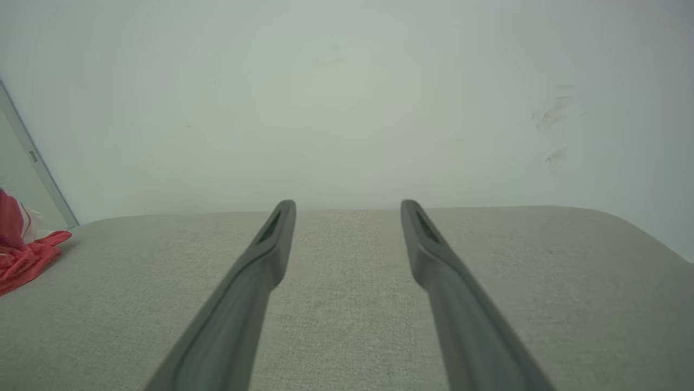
depth reading for point (622, 215) (cm):
58.0
closer one (point (60, 49), point (302, 331)):
point (302, 331)
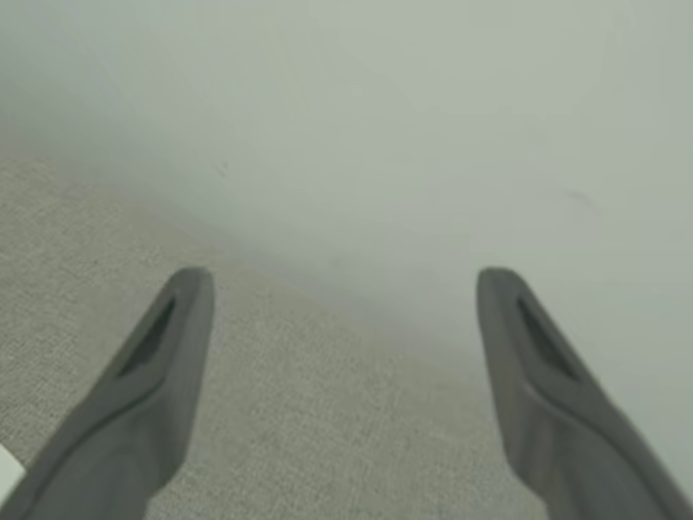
depth reading for point (81, 323) (cm):
31.5
closer one (point (557, 399), point (55, 301)):
point (557, 399)
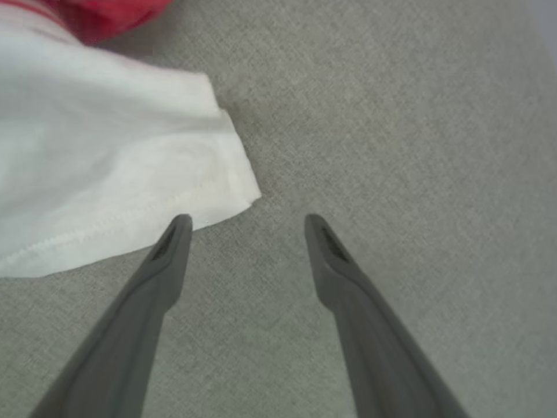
depth reading for point (3, 318) (cm):
10.4
closer one (point (475, 273), point (386, 339)):
point (386, 339)
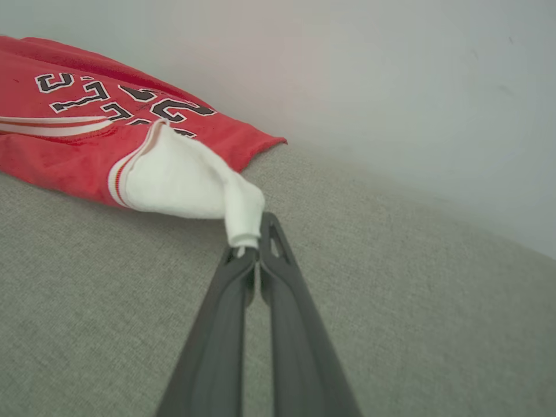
depth reading for point (3, 149) (cm):
20.6
closer one (point (516, 394), point (282, 95)):
point (516, 394)
